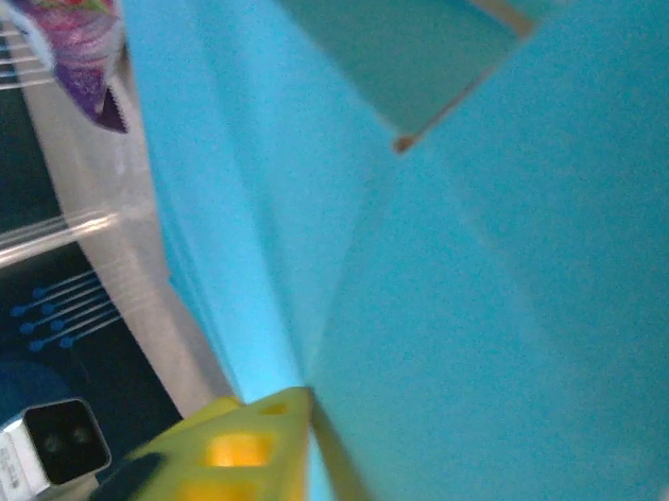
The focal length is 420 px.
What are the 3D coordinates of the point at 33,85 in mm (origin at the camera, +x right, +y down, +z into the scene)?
(-340, -187, 469)

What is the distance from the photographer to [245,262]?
125 mm

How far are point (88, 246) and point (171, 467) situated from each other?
0.721 metres

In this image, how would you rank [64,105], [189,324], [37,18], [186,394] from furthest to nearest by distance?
1. [186,394]
2. [64,105]
3. [189,324]
4. [37,18]

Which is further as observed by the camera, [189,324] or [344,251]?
[189,324]

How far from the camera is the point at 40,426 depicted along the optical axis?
0.213m

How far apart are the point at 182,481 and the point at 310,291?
0.156ft

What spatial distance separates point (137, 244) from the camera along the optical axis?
0.396 m

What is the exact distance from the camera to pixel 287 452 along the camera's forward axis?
64 mm

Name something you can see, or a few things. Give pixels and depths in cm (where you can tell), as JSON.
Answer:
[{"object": "blue paper box", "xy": [474, 315]}, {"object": "purple snack packet", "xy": [89, 75], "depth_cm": 21.1}]

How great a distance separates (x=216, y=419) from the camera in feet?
0.246

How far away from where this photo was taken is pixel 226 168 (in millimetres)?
115

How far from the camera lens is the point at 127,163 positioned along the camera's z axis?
31.4 centimetres

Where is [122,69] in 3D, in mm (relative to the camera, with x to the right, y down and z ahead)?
(-122, -105, 240)

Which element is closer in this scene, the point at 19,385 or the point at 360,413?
the point at 360,413

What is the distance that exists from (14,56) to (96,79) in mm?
396

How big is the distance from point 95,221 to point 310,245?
1.745 ft

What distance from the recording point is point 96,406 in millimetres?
685
